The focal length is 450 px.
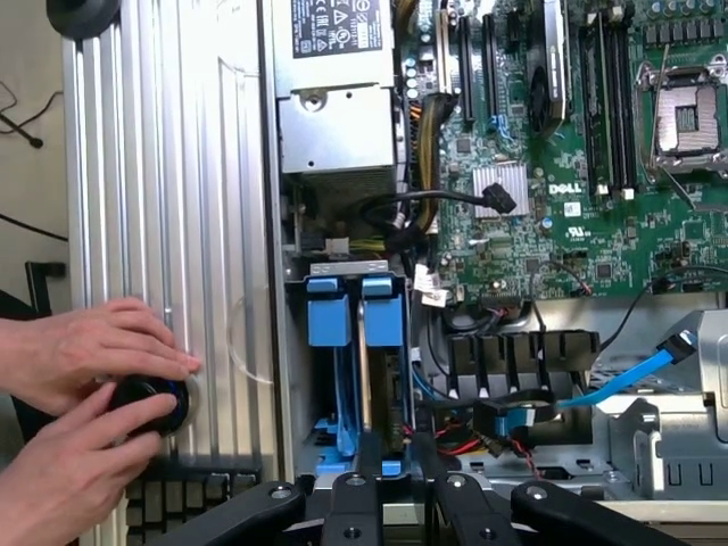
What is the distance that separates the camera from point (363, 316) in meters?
0.255

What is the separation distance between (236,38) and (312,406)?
0.355 metres

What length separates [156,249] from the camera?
0.436 meters

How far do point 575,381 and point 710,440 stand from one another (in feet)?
0.298

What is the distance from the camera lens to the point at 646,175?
37.1 cm

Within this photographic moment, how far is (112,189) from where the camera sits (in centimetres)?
44.1

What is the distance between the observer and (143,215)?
44.1cm

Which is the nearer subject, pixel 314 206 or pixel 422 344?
pixel 314 206

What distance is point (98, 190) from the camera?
0.442m

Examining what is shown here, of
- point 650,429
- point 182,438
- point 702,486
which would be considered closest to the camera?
point 650,429

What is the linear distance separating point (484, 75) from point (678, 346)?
26.2 cm

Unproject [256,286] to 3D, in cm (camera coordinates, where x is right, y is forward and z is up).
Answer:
(-10.1, 42.6, -0.7)

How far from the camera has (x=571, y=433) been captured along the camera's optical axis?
11.56 inches

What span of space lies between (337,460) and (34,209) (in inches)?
59.48

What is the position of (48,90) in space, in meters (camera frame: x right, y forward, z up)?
(-0.980, 1.377, 0.585)

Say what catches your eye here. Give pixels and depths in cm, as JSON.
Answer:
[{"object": "pale worktop", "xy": [29, 171], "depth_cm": 137.5}, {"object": "round black knob", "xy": [141, 389], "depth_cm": 37.9}]

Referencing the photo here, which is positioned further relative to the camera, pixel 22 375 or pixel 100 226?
pixel 100 226

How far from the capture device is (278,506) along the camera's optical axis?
0.314ft
